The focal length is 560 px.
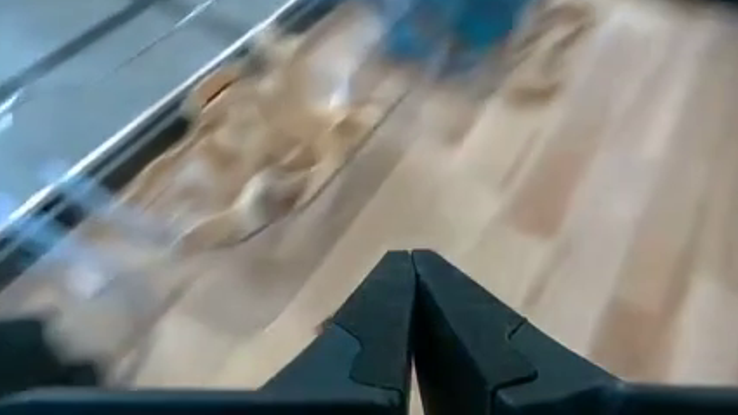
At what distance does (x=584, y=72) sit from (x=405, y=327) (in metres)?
0.478

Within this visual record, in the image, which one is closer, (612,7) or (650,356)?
(650,356)

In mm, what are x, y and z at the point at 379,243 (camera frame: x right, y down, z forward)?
(7, 24, 372)

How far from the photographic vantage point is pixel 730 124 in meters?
0.459

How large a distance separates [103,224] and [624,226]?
34.8 cm

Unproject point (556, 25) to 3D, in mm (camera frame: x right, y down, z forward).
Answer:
(178, -173, 526)

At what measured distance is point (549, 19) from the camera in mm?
529

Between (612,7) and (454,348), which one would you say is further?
(612,7)

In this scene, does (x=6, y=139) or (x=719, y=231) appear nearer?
(x=719, y=231)

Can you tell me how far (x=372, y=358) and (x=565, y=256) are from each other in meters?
0.333

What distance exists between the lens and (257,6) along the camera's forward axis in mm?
2093

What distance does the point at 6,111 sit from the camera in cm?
169.3

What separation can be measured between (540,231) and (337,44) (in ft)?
0.822

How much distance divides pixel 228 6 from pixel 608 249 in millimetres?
2009

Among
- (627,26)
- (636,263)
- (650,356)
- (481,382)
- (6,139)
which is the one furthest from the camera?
(6,139)

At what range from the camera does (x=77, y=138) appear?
1.632 metres

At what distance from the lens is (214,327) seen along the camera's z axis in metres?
0.331

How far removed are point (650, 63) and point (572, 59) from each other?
7.2cm

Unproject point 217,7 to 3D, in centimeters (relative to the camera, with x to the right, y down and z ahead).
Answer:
(-57.1, -75.4, 207.7)

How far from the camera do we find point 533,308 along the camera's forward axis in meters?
0.347

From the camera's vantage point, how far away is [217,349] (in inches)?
12.68

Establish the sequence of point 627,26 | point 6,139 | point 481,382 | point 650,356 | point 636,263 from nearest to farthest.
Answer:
point 481,382
point 650,356
point 636,263
point 627,26
point 6,139

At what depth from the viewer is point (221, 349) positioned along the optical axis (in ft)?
1.057
